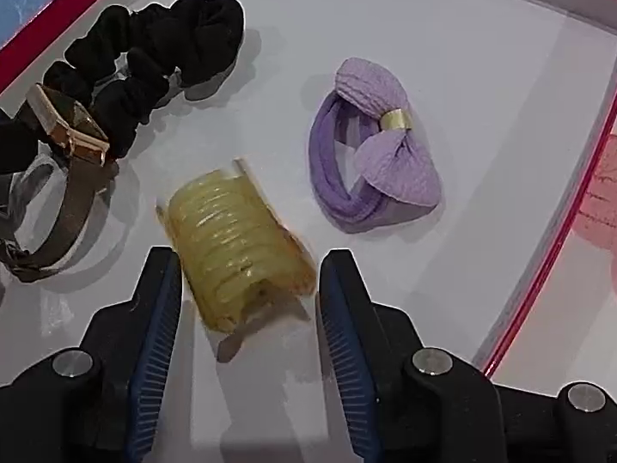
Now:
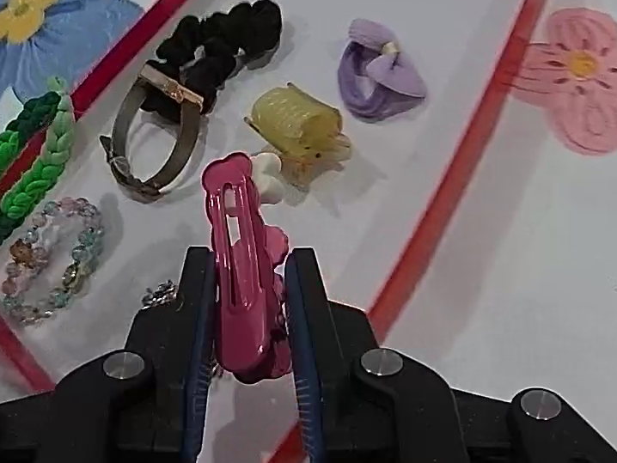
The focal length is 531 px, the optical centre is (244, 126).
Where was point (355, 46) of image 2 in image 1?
[341, 101]
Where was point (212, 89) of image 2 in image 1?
[129, 124]
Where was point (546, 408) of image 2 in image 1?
on the gripper
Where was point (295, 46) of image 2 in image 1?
[257, 75]
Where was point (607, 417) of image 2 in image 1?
out of view
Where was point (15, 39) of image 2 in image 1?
out of view
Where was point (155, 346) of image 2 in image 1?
on the gripper
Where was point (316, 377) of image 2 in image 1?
on the gripper
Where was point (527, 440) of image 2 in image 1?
on the gripper
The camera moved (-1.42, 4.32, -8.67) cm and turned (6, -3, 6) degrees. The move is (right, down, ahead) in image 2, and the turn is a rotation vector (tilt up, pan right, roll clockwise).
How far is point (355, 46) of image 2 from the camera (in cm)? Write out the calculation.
In image 1: (341, 101)
Lens distortion: small
Corrected for the turn = (341, 101) rotated by (-6, 3, -6) degrees = (370, 145)
Parallax in y = 145 - 46 = 99 px
Pixels from centre = 145 - 126 = 19 px
Depth = (focal length × move down - pixels from centre × move ahead) / parallax = (531 × 4.32 - 19 × (-8.67)) / 99 = (2293.92 - (-164.73)) / 99 = 2458.65 / 99 = 24.8 cm
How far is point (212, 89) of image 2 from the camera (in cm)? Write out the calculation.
In image 1: (129, 124)
Lens distortion: small
Corrected for the turn = (129, 124) rotated by (-6, 3, -6) degrees = (160, 190)
Parallax in y = 190 - 89 = 101 px
Pixels from centre = 190 - 126 = 64 px
Depth = (focal length × move down - pixels from centre × move ahead) / parallax = (531 × 4.32 - 64 × (-8.67)) / 101 = (2293.92 - (-554.88)) / 101 = 2848.8 / 101 = 28.2 cm
